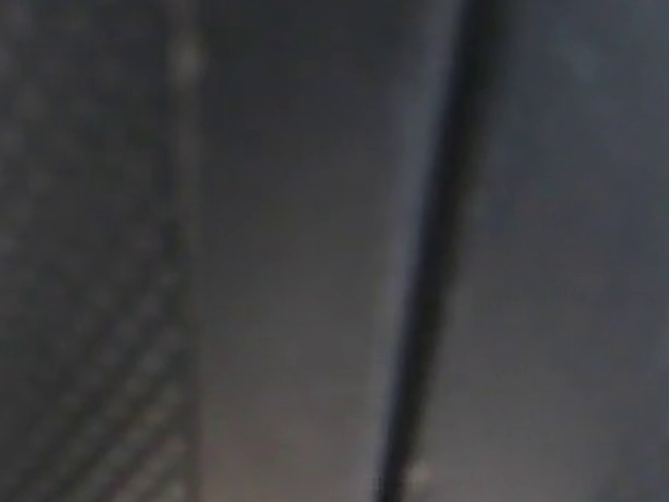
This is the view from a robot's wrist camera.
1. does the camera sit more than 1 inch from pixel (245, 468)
yes
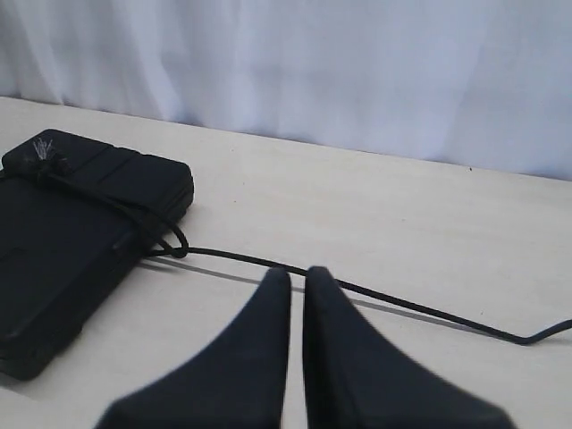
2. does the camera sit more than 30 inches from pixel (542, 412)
no
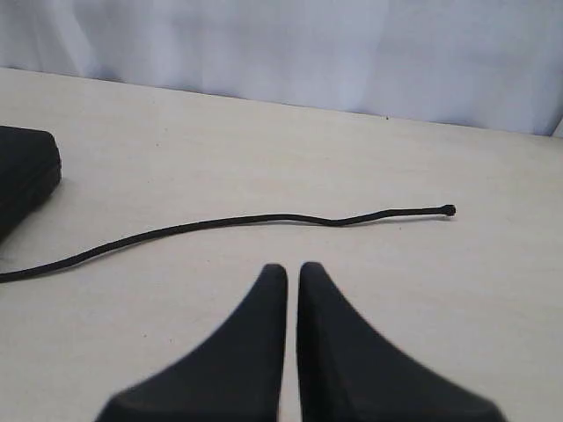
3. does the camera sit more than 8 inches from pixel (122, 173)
yes
